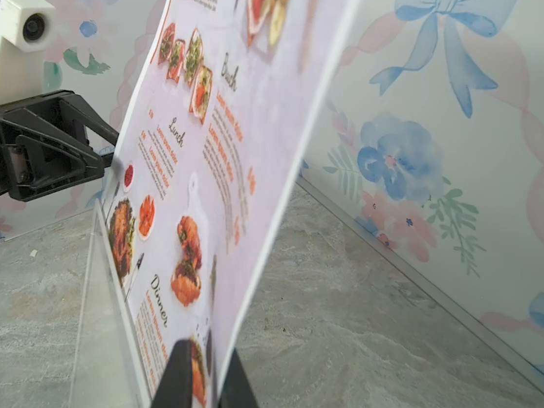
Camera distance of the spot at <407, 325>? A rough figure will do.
54 cm
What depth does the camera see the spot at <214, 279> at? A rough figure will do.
10 cm
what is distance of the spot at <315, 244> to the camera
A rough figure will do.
64 cm
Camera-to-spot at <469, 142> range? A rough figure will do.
49 cm
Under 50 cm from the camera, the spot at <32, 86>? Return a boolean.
true
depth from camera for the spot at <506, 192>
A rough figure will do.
48 cm
